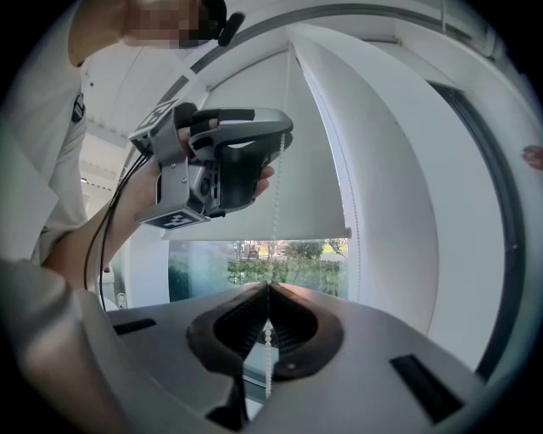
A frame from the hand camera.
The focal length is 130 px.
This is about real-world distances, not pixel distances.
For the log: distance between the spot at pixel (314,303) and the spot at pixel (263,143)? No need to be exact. Around 0.15 m.
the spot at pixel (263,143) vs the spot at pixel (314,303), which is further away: The spot at pixel (263,143) is the farther one.
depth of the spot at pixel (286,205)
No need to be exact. About 0.30 m from the camera.
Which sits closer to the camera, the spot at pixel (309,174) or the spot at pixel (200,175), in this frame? the spot at pixel (200,175)
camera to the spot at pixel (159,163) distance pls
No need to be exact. It's 0.10 m away.
